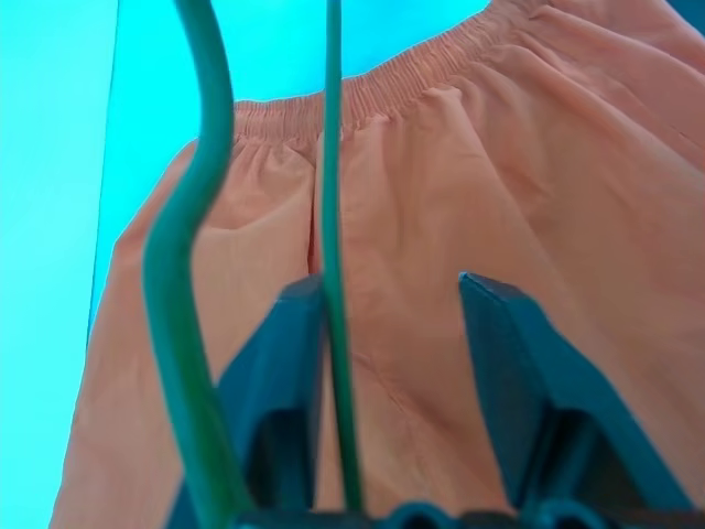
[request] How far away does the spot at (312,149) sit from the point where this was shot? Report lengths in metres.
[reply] 0.23 metres.
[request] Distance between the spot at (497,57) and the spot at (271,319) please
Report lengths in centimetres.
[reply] 20 centimetres.
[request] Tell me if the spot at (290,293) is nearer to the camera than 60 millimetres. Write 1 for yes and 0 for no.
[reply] 0
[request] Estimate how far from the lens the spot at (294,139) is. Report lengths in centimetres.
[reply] 23 centimetres.
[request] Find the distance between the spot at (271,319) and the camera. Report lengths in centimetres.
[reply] 8 centimetres.
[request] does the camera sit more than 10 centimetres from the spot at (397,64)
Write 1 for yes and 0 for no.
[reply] 1
